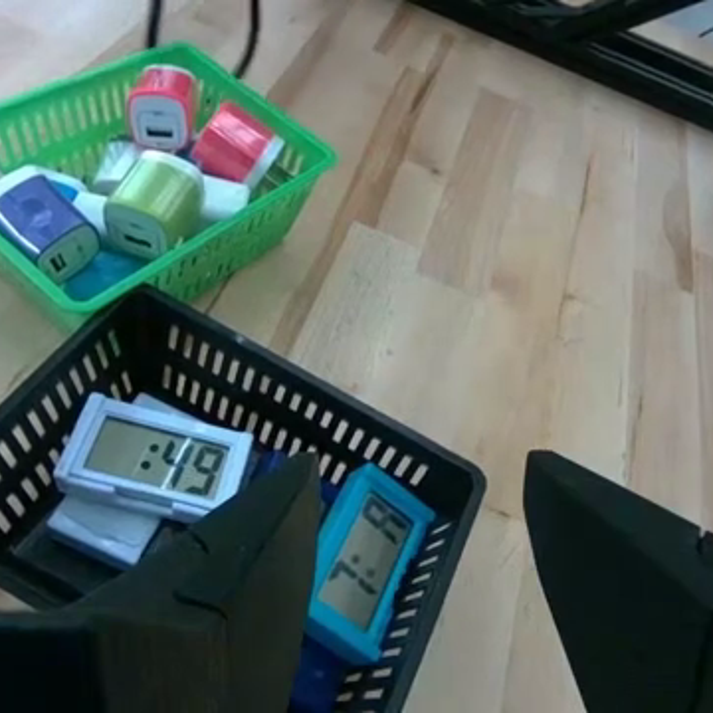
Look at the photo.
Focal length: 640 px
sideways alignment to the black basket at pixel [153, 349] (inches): 3.8 to the left
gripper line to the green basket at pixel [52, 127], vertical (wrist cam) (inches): 2.2 up
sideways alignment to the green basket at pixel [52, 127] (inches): 6.3 to the left
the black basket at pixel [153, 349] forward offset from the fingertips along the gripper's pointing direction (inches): 5.9
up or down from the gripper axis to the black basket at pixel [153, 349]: down
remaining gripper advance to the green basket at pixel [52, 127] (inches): 8.7
